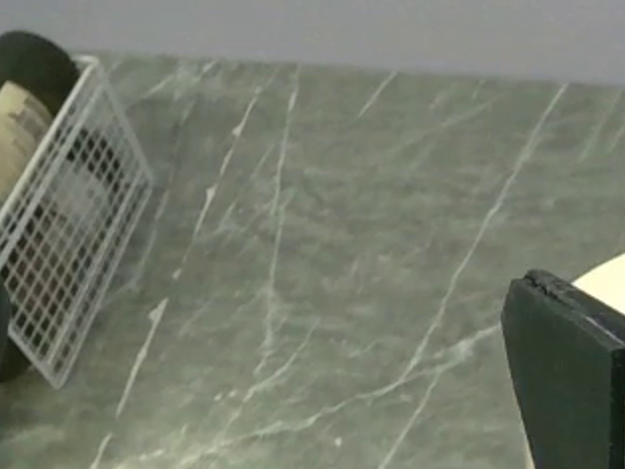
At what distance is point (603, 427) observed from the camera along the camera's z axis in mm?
106

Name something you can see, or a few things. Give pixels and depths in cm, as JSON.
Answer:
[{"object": "rack", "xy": [71, 223], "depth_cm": 64.9}]

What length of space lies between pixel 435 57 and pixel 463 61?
0.025 metres

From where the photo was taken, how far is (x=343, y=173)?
0.729 m

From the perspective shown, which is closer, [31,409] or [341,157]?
[31,409]

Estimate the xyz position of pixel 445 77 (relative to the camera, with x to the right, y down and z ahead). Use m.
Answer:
(0.119, -0.142, 0.778)

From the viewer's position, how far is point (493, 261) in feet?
2.149

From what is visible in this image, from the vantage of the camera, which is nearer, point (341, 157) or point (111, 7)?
point (341, 157)

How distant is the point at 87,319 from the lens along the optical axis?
0.675 meters

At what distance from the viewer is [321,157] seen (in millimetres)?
744

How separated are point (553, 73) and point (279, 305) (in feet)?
1.050

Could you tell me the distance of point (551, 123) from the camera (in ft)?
2.381

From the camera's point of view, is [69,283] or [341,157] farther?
[341,157]

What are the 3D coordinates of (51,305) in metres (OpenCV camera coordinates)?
(-0.189, 0.051, 0.625)

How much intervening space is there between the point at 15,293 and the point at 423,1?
0.408m

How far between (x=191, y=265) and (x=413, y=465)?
0.240m

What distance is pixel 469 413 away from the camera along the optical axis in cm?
58.7

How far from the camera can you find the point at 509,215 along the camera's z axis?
678 mm
